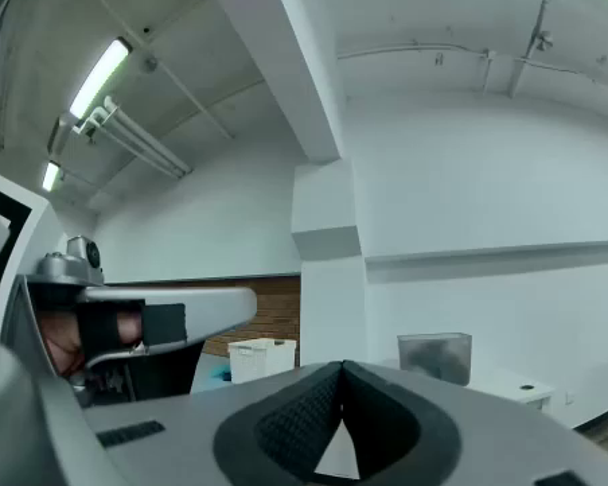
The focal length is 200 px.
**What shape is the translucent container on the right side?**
Roughly rectangular, like a box

**How far is the basket at (261, 358) from where the picture was taken (cm)? Round it. Answer in JSON.**
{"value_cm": 86}

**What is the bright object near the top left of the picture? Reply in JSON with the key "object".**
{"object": "ceiling light"}

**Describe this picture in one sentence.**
A wide-angle view from a gripper shows a white-walled room with ceiling lights and storage bins, with a hand holding a grey device at the left.

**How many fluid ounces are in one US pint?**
16 fluid ounces

**Checking: how far is the spot at pixel (396, 259) from my camera right now (cm)? Round it. Answer in JSON.**
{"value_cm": 119}

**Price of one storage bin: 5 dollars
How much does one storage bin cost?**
One storage bin costs 5 dollars.

